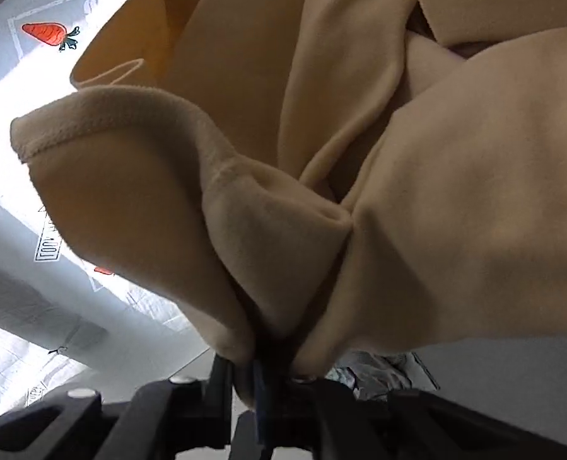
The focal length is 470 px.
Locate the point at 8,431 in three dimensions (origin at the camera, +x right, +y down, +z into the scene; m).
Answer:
(-0.048, 0.036, 0.067)

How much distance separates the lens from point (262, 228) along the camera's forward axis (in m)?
0.10

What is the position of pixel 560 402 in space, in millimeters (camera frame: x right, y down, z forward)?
(283, 169, 391)

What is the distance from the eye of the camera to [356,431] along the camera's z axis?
76mm

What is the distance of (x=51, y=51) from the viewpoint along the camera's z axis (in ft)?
1.43

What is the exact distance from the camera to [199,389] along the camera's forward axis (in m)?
0.10

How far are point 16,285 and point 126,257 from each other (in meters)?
0.69

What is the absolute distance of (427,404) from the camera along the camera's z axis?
8.6 centimetres

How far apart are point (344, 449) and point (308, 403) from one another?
28mm

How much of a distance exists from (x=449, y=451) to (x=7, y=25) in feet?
1.63

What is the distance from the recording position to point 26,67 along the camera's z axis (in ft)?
1.41

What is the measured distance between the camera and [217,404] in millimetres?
97

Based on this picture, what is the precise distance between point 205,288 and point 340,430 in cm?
4.5

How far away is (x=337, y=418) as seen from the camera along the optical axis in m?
0.08

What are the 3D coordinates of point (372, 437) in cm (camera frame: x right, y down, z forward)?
(1.6, 3.5, 7.4)

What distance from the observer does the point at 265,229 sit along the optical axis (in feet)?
0.32
